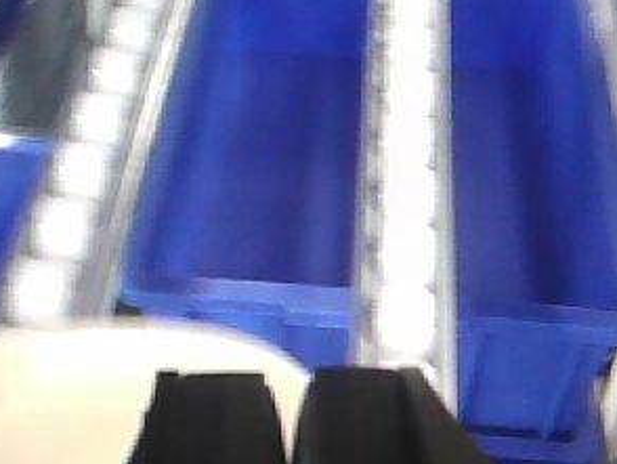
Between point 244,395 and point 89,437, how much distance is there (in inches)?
8.08

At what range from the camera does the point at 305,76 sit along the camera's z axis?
104.0 centimetres

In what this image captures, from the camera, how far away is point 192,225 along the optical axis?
898mm

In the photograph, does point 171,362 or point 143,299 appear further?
point 143,299

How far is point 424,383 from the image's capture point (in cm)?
10.7

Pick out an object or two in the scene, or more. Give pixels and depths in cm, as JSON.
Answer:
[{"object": "empty blue crate", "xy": [309, 152], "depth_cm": 96.8}]

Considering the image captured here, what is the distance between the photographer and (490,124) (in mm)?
1021

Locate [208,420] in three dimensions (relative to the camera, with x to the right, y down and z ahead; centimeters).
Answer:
(-0.9, 1.7, 9.9)

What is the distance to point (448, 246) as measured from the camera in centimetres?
44.6

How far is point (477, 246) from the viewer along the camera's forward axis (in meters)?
0.913

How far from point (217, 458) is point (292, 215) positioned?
2.688ft

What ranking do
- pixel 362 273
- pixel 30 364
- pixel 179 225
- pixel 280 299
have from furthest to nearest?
pixel 179 225, pixel 280 299, pixel 362 273, pixel 30 364

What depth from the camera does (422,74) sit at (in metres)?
0.528

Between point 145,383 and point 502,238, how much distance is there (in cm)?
66.7

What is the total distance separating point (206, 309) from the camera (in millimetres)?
700

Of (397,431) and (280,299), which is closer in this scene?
(397,431)

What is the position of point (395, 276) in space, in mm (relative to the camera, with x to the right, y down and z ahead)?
(36, 18, 430)

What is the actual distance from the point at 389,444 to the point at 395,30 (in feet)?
1.577
